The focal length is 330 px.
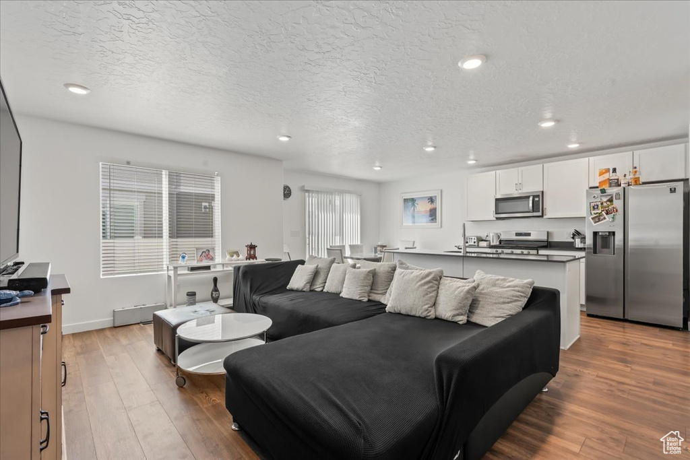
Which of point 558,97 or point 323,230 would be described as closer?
point 558,97

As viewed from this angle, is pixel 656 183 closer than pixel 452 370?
No

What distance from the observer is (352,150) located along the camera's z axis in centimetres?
497

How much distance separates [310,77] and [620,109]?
3149mm

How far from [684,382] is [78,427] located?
4.27 metres

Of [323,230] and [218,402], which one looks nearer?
[218,402]

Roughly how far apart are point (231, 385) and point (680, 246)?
5.14 m

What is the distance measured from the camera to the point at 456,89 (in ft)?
9.41

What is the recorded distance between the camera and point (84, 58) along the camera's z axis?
234cm

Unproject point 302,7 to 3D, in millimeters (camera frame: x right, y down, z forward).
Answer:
(-236, -1228, 1801)

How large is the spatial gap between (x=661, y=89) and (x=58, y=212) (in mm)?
6160

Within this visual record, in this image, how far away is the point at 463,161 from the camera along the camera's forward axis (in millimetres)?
5836

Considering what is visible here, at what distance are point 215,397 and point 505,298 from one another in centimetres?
223

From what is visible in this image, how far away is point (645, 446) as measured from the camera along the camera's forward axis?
178cm

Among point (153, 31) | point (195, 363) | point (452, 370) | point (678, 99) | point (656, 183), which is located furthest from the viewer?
point (656, 183)

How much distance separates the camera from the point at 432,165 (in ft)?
20.0

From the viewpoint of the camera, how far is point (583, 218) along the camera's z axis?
5156 millimetres

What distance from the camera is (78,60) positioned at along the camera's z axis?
2.37 m

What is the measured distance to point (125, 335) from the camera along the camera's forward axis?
12.2ft

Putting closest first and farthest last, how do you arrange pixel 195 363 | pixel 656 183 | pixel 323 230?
pixel 195 363 → pixel 656 183 → pixel 323 230

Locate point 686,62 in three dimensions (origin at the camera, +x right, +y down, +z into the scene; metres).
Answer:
(2.52, -1.23, 2.42)

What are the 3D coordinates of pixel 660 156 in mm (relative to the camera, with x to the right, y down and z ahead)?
(4118, -958, 4266)

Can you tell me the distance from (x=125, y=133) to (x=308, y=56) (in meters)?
3.15
